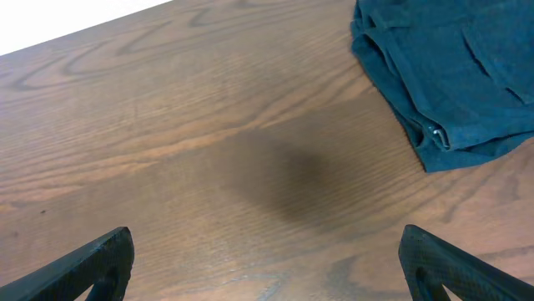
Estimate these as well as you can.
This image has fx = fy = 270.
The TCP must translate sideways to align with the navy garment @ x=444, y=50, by 23 cm right.
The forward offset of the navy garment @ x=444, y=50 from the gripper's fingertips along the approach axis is 29 cm.
